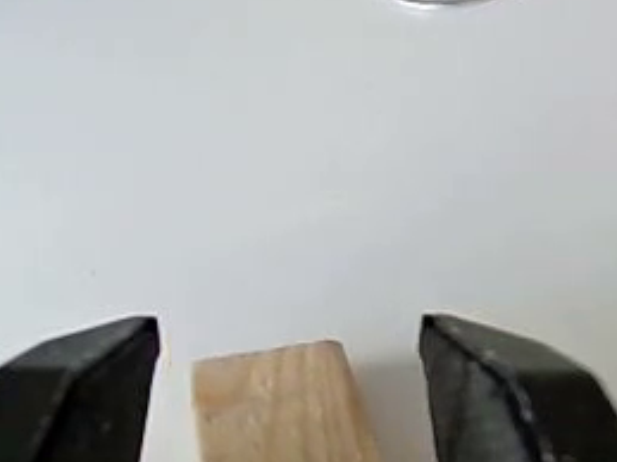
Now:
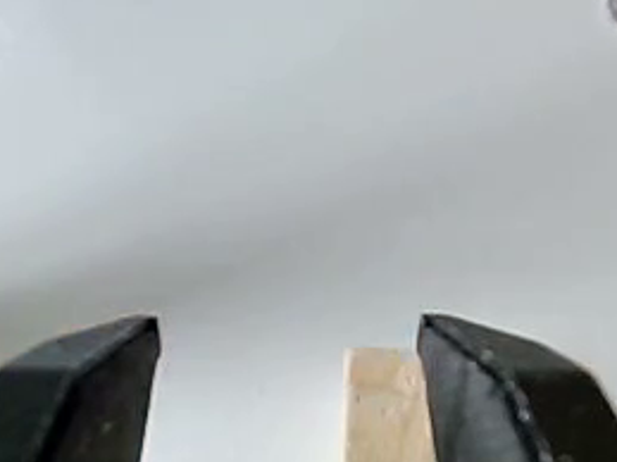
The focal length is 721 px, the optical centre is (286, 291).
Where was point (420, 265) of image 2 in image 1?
[253, 264]
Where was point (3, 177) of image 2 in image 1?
out of view
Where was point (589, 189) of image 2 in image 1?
[407, 152]
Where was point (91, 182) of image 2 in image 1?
out of view
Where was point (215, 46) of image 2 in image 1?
out of view
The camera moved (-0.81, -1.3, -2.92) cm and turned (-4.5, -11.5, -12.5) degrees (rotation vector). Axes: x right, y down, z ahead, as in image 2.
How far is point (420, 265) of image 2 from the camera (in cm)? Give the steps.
Same point in image 1: (253, 264)
Lens distortion: small
With the camera's turn undone = (253, 264) rotated by (4.5, 11.5, 12.5) degrees = (411, 216)
Parallax in y = 216 − 265 = -49 px
Pixels from centre = 216 − 291 = -75 px
Depth = (focal length × move down − pixels from centre × move ahead) / parallax = (721 × (-1.3) − (-75) × (-2.92)) / (-49) = (-937.3 − 219) / (-49) = -1156.3 / (-49) = 23.6 cm
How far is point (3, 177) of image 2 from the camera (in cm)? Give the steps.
Same point in image 1: out of view, so can't triangulate
Estimated depth ≈ 31.1 cm
